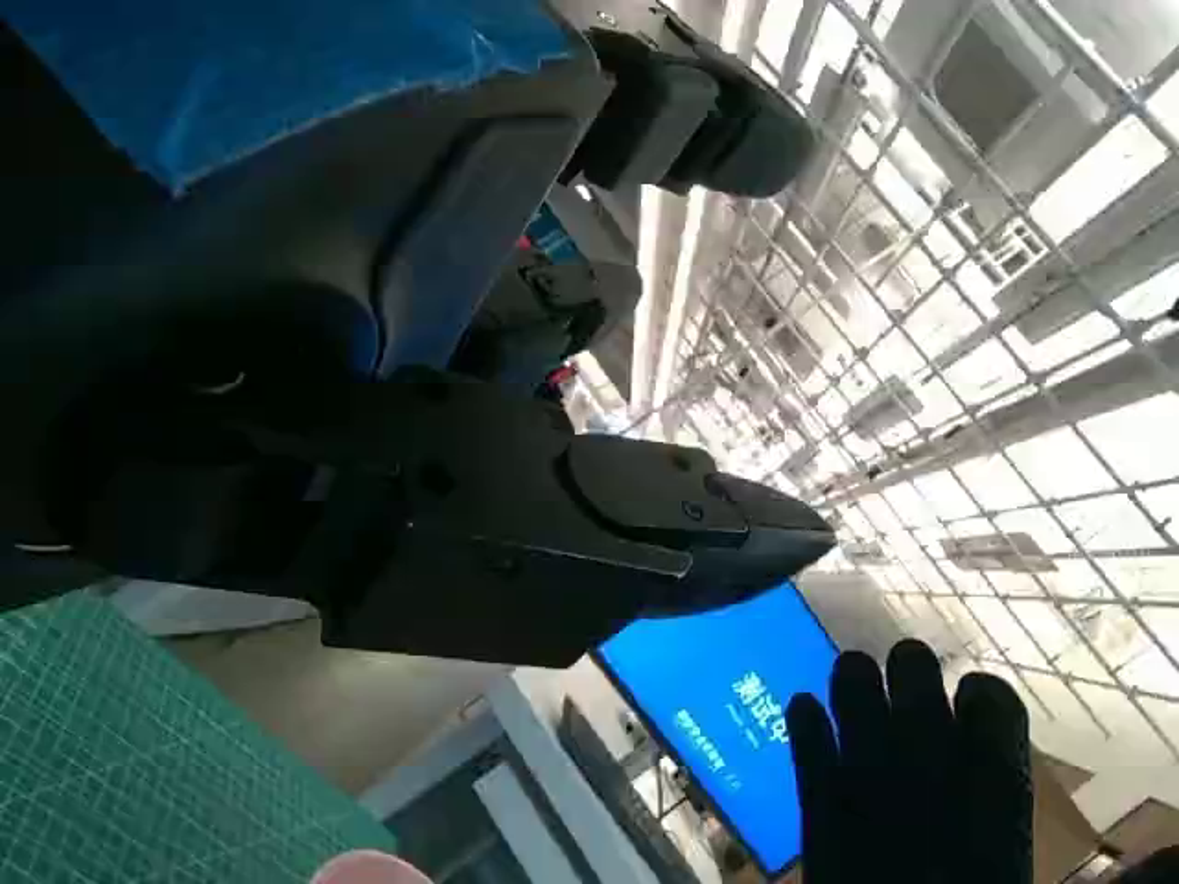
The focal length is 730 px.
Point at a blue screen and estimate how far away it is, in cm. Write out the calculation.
Position in the image: (747, 728)
Opposite edges: (683, 766), (834, 644)
Apparent size = sqrt((834 - 683)**2 + (766 - 644)**2) = 194 px
Physical size ~ 32.8 cm
Distance = focal length * physical size / apparent size = 730 * 32.8 / 194 = 123.4 cm
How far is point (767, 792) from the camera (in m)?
1.18
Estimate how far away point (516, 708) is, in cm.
104.2
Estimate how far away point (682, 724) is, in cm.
116.7
